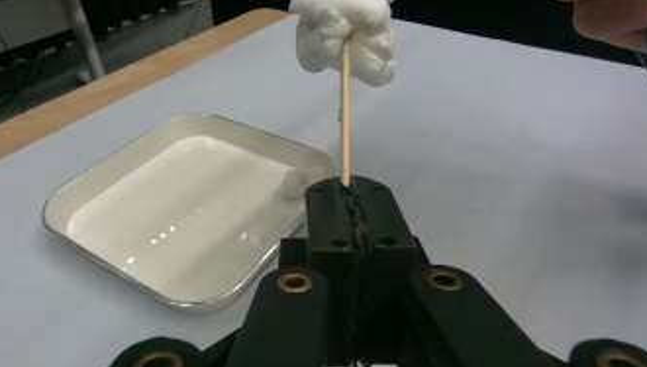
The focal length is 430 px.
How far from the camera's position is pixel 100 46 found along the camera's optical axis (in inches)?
82.25

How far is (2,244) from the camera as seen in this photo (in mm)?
260

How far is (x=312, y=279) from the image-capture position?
0.073m

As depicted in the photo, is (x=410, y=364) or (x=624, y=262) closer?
(x=410, y=364)

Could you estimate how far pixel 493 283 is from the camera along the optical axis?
9.64 inches

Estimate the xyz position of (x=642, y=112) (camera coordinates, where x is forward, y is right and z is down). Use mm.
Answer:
(391, 282, -62)

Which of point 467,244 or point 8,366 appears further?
point 467,244

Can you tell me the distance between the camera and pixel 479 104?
1.311 feet

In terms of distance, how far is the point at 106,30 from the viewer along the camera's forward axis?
217.3 cm

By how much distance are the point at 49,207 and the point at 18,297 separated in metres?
0.058

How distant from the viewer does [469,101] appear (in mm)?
404

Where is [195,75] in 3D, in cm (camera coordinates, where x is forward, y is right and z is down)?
(44.2, -13.4, -11.2)

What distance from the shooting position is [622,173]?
0.324 m

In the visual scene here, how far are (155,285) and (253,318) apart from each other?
0.198 m

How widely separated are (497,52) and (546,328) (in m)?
0.356

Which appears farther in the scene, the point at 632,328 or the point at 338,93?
the point at 338,93

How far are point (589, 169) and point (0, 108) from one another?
6.562 ft

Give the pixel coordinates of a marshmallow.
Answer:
(344,24)

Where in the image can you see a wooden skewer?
(344, 112)
